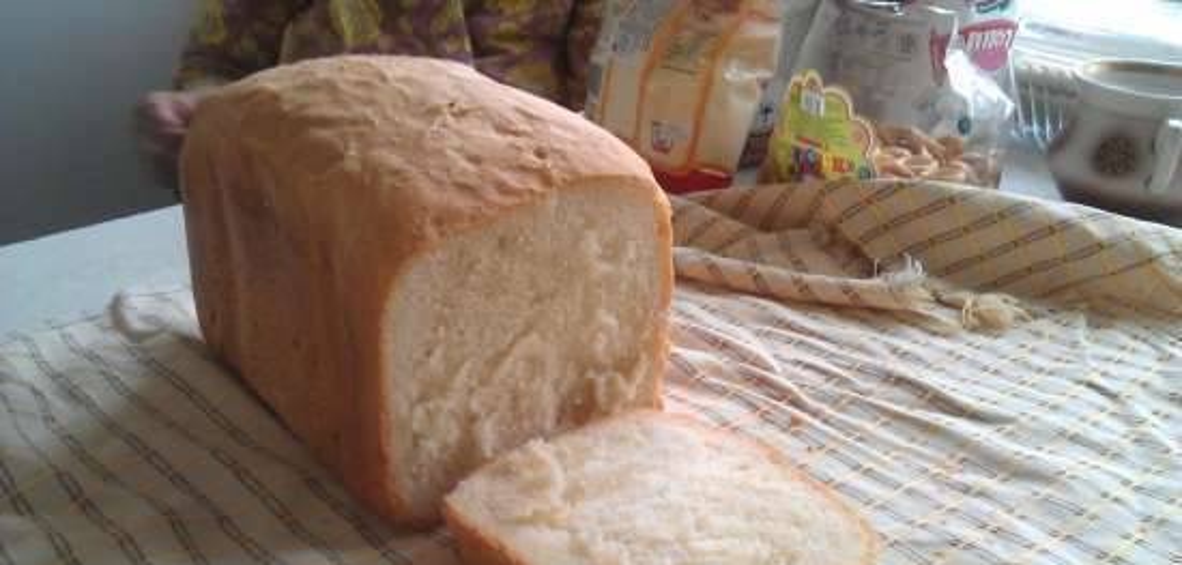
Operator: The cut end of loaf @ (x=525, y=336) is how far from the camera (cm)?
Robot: 64.8 cm
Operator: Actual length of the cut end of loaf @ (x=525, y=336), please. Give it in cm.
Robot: 13.6 cm
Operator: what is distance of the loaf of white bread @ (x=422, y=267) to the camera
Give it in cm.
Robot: 60.4 cm
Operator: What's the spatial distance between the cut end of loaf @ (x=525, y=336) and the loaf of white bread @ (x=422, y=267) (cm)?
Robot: 6.2 cm
